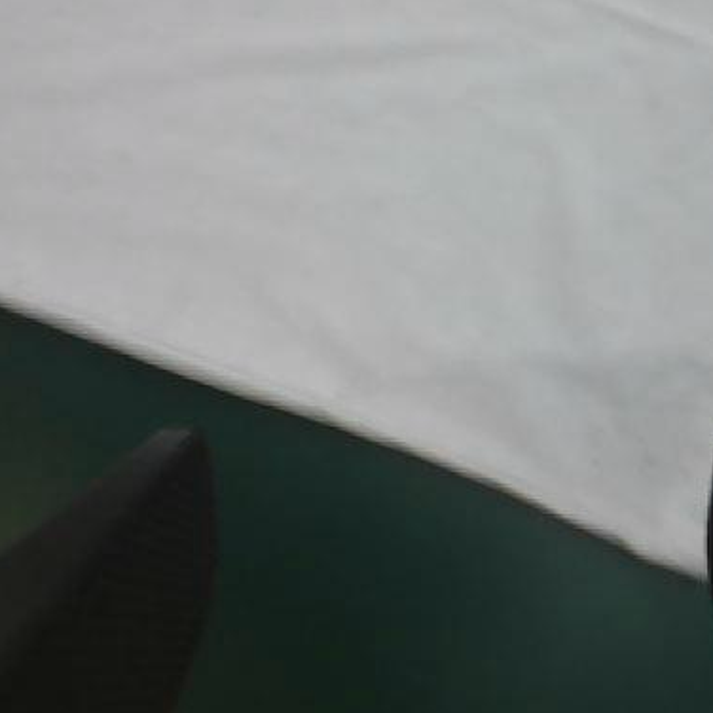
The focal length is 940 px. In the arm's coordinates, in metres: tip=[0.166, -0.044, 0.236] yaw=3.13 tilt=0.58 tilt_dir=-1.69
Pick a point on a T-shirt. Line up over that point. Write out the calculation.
T-shirt: at (429, 145)
Spot straight below the gripper: (430, 474)
Gap right in the image ~ 0.001 m
Gap up in the image ~ 0.100 m
Image right, in the arm's axes = (cos(yaw), sin(yaw)) = (cos(3.13), sin(3.13)) = (-1.000, 0.012)
Image up, in the arm's axes = (-sin(yaw), cos(yaw)) = (-0.012, -1.000)
Move = gap right * image right + gap up * image up = 0.001 * (-1.000, 0.012) + 0.100 * (-0.012, -1.000) = (-0.002, -0.100) m
Target = tip + move = (0.166, -0.044) + (-0.002, -0.100) = (0.164, -0.144) m
Distance to move = sqrt((-0.002)**2 + (-0.100)**2) = 0.100 m
Lined up already (within 0.02 m)? 0.100 >= 0.02, so no
